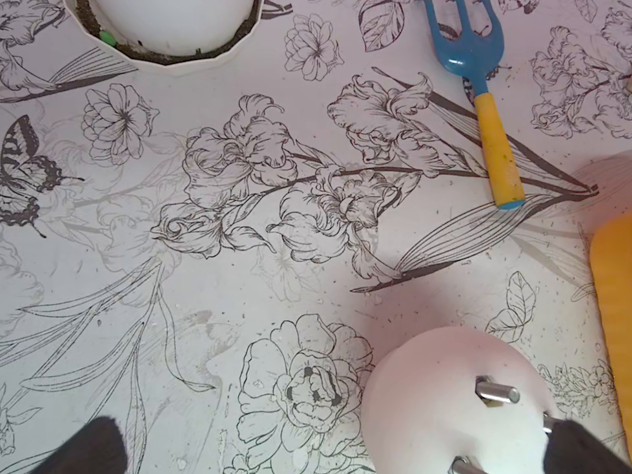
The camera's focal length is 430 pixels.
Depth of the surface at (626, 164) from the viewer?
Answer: about 17.0 in
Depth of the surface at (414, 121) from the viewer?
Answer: about 15.5 in
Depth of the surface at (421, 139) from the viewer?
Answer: about 15.4 in
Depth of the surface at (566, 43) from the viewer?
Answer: about 17.7 in
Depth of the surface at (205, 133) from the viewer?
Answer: about 13.9 in
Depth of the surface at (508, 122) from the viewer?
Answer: about 16.3 in
